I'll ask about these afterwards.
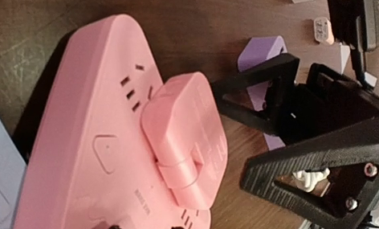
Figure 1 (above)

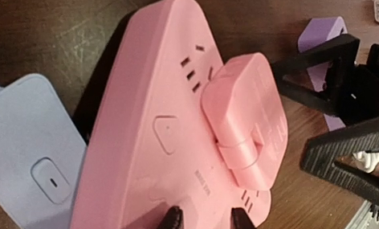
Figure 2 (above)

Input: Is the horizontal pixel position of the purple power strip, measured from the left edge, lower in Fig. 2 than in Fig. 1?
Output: No.
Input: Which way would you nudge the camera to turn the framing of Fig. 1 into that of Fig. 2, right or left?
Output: Left.
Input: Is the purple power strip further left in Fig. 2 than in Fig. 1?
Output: No.
